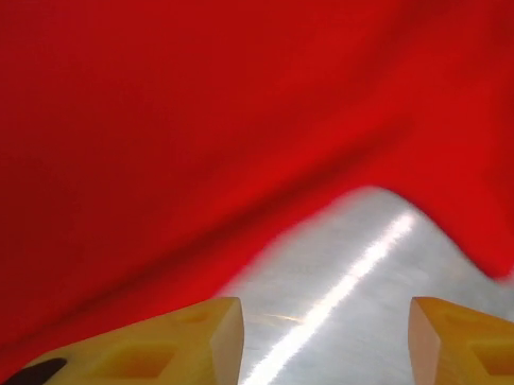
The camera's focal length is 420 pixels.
What lateral correction lines the TCP up with the red cloth near (x=198, y=73) in centimeters? A rough figure will do. Spell it out. Answer: left six centimetres
Depth reading at the red cloth near (x=198, y=73) in centimeters? A rough figure will do. Spell it out. Answer: nineteen centimetres
